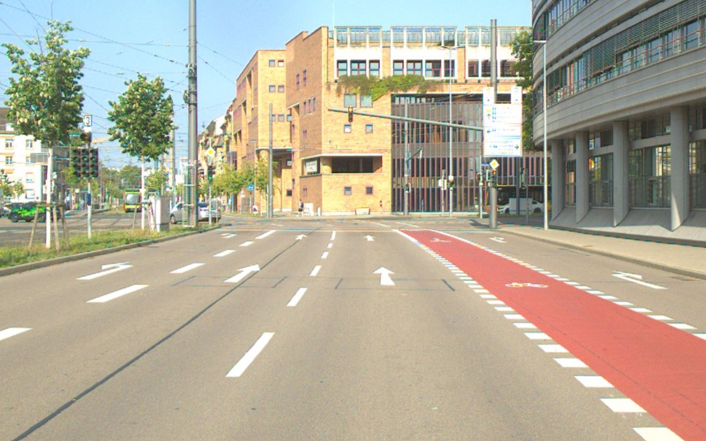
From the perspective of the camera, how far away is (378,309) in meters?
14.2

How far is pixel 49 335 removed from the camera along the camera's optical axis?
11.2m

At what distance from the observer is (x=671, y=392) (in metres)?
7.92

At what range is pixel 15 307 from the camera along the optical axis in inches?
553

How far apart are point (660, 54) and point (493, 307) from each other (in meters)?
20.5

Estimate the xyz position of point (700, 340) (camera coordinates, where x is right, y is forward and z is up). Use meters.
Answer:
(3.92, 11.06, -1.29)

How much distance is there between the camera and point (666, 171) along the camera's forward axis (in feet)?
116

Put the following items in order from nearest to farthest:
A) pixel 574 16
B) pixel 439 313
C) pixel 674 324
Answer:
pixel 674 324
pixel 439 313
pixel 574 16

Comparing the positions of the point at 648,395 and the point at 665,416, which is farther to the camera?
the point at 648,395

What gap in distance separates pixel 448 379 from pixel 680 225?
84.4ft

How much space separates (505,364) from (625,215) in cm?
3021

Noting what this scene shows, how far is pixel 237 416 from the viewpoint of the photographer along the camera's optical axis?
7095mm

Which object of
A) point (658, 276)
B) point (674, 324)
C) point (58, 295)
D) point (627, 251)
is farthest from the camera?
point (627, 251)

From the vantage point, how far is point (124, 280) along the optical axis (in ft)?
60.9

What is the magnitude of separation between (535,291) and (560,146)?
34.0 metres

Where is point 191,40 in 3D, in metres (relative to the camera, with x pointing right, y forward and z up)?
(-7.67, 47.81, 8.18)

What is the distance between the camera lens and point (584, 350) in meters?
10.3

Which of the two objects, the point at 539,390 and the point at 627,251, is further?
the point at 627,251

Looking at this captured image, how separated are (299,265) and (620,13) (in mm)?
18791

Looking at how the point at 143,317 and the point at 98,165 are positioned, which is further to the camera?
the point at 98,165

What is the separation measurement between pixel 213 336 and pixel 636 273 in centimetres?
1329

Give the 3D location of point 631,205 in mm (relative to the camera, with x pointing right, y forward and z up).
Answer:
(10957, 38591, 553)

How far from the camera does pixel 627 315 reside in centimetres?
1347
